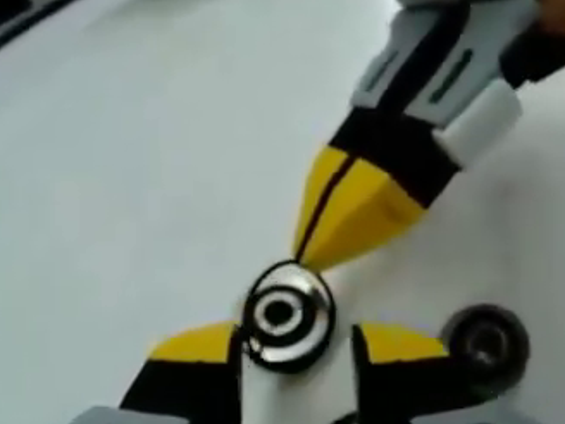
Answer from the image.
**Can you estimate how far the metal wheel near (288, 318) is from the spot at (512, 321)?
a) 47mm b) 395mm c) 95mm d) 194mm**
c

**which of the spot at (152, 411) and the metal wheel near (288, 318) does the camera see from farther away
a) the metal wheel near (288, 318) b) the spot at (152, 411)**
a

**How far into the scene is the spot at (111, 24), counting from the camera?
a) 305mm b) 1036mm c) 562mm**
c

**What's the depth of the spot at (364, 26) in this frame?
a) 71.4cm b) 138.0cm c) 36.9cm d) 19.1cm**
c

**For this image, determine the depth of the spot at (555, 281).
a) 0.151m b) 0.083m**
a

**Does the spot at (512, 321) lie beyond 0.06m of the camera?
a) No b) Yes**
b

